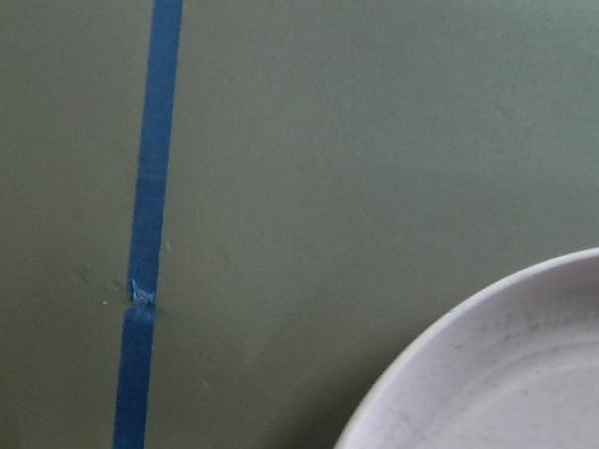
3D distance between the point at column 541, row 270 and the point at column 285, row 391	0.089 m
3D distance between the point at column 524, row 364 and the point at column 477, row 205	0.056 m
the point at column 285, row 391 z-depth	0.195 m
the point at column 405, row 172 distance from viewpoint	0.212 m
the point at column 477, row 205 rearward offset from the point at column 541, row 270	0.031 m
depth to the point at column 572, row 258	0.185 m
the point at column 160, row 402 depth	0.189 m
